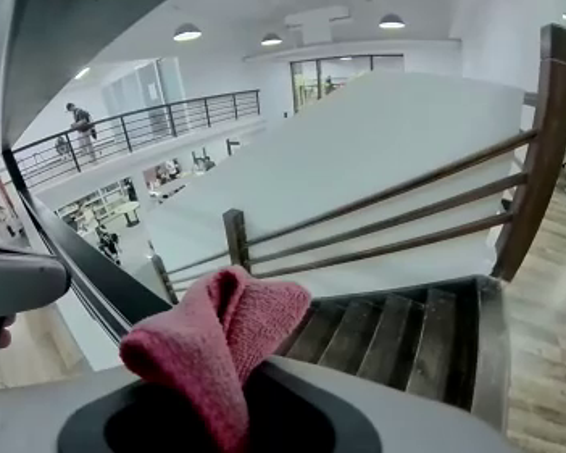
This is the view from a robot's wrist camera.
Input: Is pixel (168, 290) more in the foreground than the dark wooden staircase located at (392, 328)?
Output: no
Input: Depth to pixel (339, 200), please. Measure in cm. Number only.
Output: 156.4
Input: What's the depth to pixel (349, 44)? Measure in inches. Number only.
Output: 210.3
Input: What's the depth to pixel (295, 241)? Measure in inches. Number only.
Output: 74.8
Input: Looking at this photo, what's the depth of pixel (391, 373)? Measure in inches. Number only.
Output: 41.8
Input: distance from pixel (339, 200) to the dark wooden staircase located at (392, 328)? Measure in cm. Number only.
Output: 81.6
